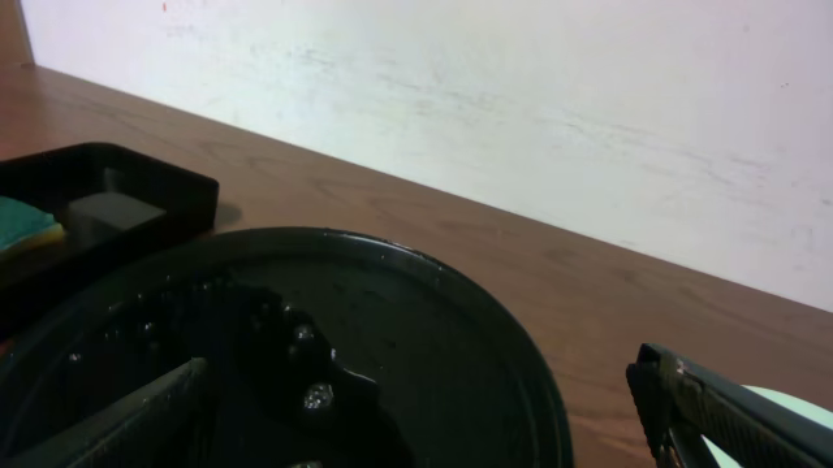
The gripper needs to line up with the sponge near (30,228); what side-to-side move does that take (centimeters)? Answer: left 31.8 cm
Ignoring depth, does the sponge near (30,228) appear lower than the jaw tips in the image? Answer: no
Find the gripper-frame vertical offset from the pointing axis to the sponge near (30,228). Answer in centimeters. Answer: down 6.9 cm
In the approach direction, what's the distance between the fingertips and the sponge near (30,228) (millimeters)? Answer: 242 mm
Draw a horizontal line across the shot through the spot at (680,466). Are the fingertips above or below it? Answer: above
